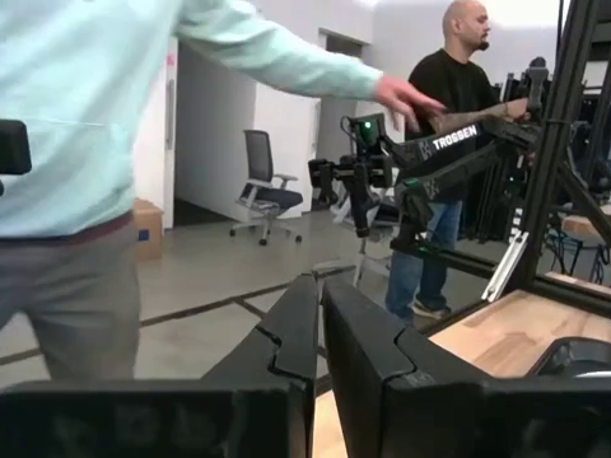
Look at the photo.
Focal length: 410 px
Between the point at column 439, row 297 and the point at column 303, row 28, the nearer to the camera turns out to be the point at column 439, row 297.
Looking at the point at column 584, row 304 and the point at column 273, row 209, the one further back is the point at column 273, row 209.
The point at column 153, row 277 has a depth from the camera of 9 ft.
